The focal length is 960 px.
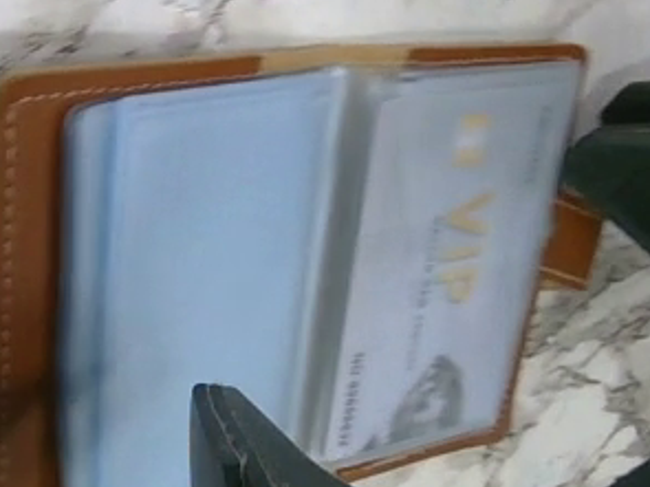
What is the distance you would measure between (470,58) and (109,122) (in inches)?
3.75

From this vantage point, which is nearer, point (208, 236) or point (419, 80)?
point (208, 236)

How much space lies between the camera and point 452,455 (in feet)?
0.91

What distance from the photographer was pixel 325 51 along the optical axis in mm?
194

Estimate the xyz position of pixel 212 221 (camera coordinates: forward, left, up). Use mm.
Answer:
(173, 21, 4)

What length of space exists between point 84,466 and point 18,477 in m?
0.01

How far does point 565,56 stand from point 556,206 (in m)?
0.04

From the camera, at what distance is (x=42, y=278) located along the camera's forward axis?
0.15 metres

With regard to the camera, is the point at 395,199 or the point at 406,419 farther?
the point at 406,419

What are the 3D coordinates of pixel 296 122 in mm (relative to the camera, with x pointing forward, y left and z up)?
(182, 6, 23)

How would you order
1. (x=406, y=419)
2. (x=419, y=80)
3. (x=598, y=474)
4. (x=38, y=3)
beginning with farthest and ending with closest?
(x=598, y=474) → (x=406, y=419) → (x=419, y=80) → (x=38, y=3)

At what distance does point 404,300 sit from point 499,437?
64 mm

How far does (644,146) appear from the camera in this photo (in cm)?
22.4

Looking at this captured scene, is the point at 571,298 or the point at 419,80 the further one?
the point at 571,298

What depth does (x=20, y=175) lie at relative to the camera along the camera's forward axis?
0.14 m

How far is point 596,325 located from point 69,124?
0.658ft

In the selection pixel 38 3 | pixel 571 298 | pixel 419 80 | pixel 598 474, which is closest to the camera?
pixel 38 3

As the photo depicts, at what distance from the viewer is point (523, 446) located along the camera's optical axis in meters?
0.30

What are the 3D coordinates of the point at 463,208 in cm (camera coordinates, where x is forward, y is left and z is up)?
(22.4, -2.9, 0.8)

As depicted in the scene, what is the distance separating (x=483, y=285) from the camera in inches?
9.36

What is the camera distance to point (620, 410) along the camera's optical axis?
334 mm

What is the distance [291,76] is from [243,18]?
0.046ft

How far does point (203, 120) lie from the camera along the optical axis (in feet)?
0.54
